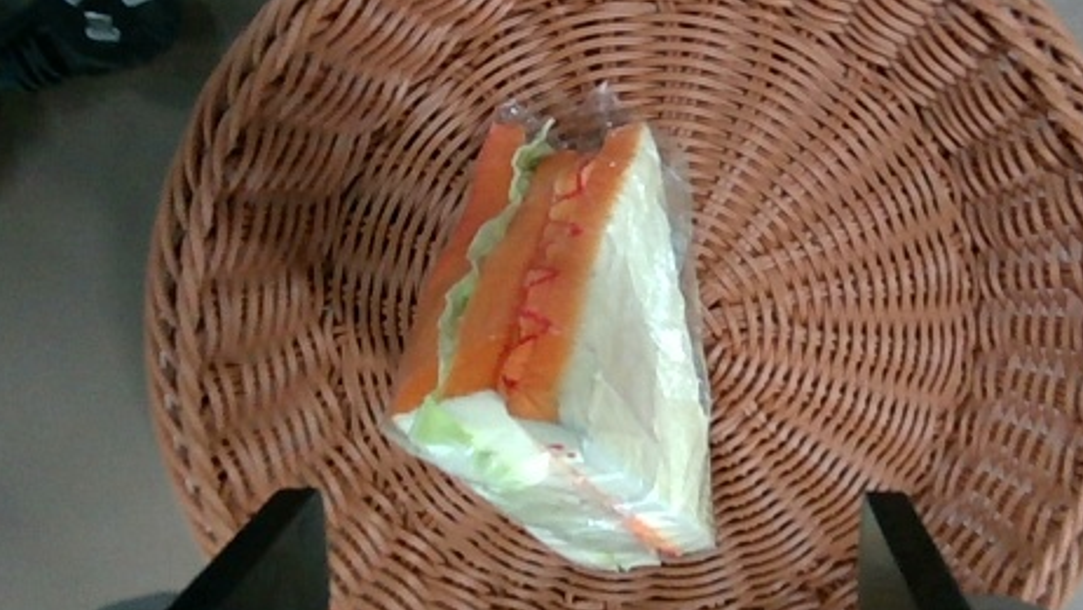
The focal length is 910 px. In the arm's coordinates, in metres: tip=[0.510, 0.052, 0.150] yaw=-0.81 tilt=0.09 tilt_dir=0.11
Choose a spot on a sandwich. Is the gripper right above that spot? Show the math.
Sandwich: pixel (563, 348)
Going straight down, the gripper lands at: (602, 448)
Error right in the picture ≈ -0.008 m
Error up in the picture ≈ 0.022 m
Picture right, in the arm's axes = (cos(yaw), sin(yaw)) = (cos(-0.81), sin(-0.81)) = (0.689, -0.724)
Picture up, in the arm's axes = (-sin(yaw), cos(yaw)) = (0.724, 0.689)
Move = error right * picture right + error up * picture up = -0.008 * (0.689, -0.724) + 0.022 * (0.724, 0.689) = (0.010, 0.021) m
Goal = tip + move = (0.510, 0.052) + (0.010, 0.021) = (0.520, 0.073) m
Length of the move = sqrt(0.010^2 + 0.021^2) = 0.023 m
Lined up (within 0.02 m)? 0.023 >= 0.02, so no
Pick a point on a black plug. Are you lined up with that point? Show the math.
Black plug: pixel (106, 8)
Going straight down, the gripper lands at: (602, 448)
Error right in the picture ≈ -0.146 m
Error up in the picture ≈ 0.105 m
Picture right, in the arm's axes = (cos(yaw), sin(yaw)) = (cos(-0.81), sin(-0.81)) = (0.689, -0.724)
Picture up, in the arm's axes = (-sin(yaw), cos(yaw)) = (0.724, 0.689)
Move = error right * picture right + error up * picture up = -0.146 * (0.689, -0.724) + 0.105 * (0.724, 0.689) = (-0.025, 0.178) m
Goal = tip + move = (0.510, 0.052) + (-0.025, 0.178) = (0.485, 0.230) m
Length of the move = sqrt((-0.025)^2 + 0.178^2) = 0.180 m
Lined up (within 0.02 m)? 0.180 >= 0.02, so no
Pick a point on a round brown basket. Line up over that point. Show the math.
Round brown basket: pixel (943, 111)
Going straight down, the gripper lands at: (602, 448)
Error right in the picture ≈ 0.110 m
Error up in the picture ≈ 0.073 m
Picture right, in the arm's axes = (cos(yaw), sin(yaw)) = (cos(-0.81), sin(-0.81)) = (0.689, -0.724)
Picture up, in the arm's axes = (-sin(yaw), cos(yaw)) = (0.724, 0.689)
Move = error right * picture right + error up * picture up = 0.110 * (0.689, -0.724) + 0.073 * (0.724, 0.689) = (0.129, -0.029) m
Goal = tip + move = (0.510, 0.052) + (0.129, -0.029) = (0.639, 0.023) m
Length of the move = sqrt(0.129^2 + (-0.029)^2) = 0.132 m
Lined up already (within 0.02 m)? 0.132 >= 0.02, so no
